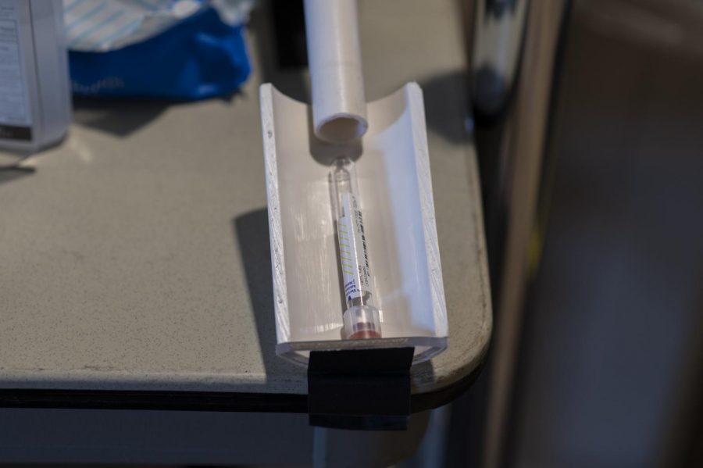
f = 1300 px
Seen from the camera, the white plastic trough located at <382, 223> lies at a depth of 26 inches.
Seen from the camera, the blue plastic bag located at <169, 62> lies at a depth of 30 inches.
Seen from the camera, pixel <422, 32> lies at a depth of 33 inches.
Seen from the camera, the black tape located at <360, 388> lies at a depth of 24 inches.
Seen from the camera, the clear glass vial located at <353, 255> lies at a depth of 25 inches.
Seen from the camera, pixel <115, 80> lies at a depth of 30 inches.
